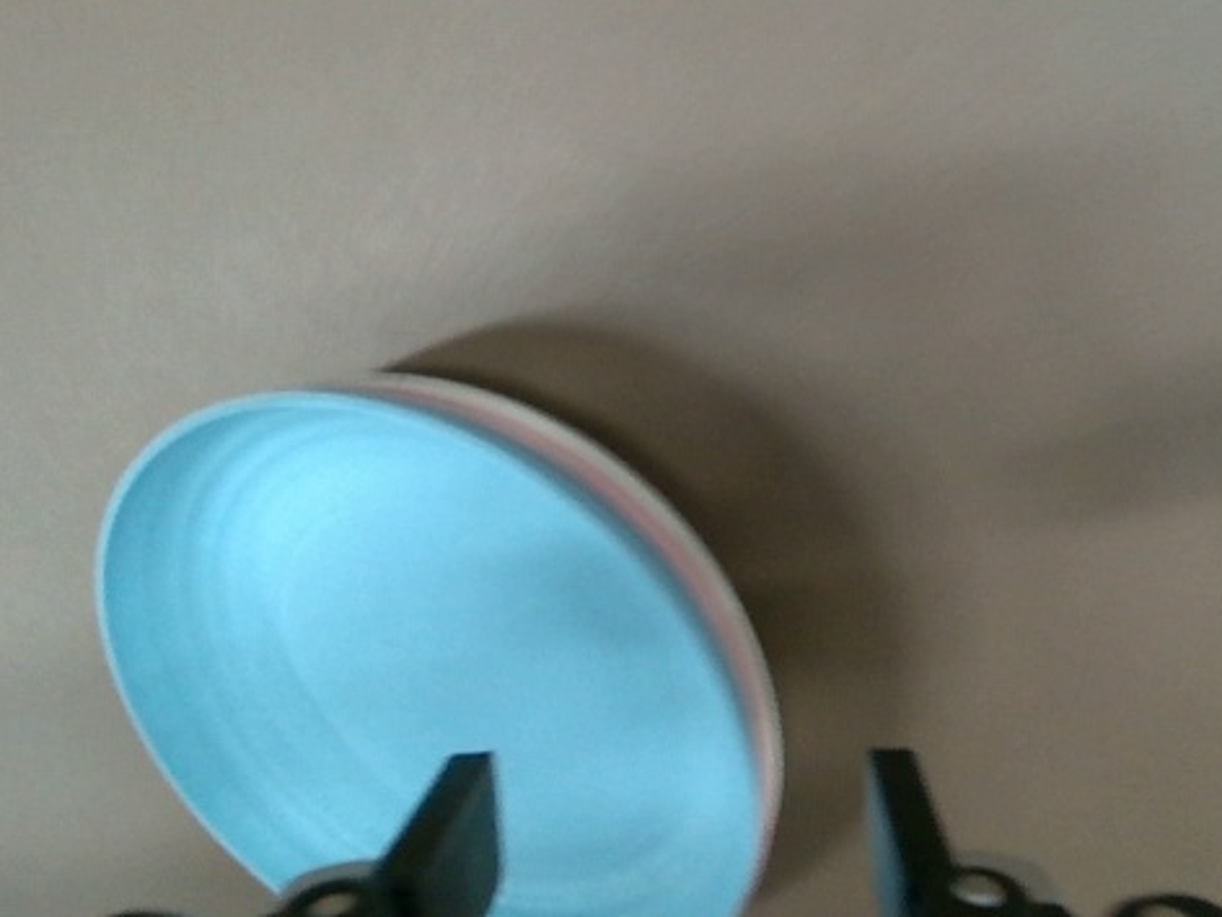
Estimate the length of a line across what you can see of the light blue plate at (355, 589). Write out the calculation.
Real size ≈ 19.4 cm
Edge pixels: (110, 516), (762, 855)
Size in the image = √((762 - 110)² + (855 - 516)²) = 735 px
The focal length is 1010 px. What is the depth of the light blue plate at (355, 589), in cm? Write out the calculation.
Distance from the camera = focal length · real size / size in the image = 1010 · 19.4 / 735 = 26.7 cm
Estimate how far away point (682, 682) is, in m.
0.27
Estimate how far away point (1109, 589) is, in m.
0.25
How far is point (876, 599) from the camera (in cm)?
26.6
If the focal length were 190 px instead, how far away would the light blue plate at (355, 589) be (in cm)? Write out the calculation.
Distance from the camera = focal length · real size / size in the image = 190 · 19.4 / 735 = 5.0 cm
